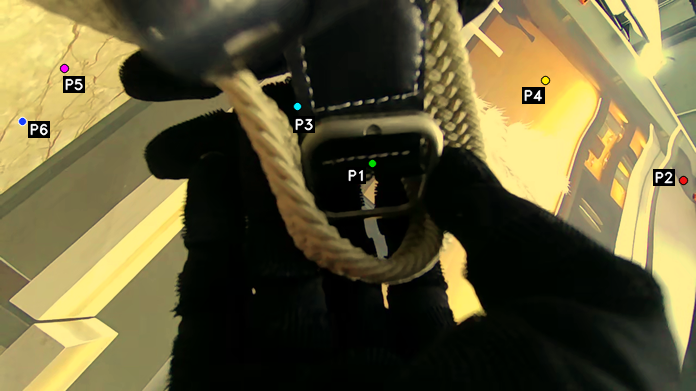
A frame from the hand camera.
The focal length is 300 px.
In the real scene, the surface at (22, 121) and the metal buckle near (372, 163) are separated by 33.6 centimeters, point to point.
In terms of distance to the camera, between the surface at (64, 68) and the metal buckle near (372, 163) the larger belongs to the surface at (64, 68).
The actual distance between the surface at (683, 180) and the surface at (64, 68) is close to 130.8 centimeters.
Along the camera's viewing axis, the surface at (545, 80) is 65.2 centimeters out.
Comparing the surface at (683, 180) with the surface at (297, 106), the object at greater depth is the surface at (683, 180).
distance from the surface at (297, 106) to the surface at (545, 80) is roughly 76.3 centimeters
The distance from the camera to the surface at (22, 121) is 25.1 centimeters.
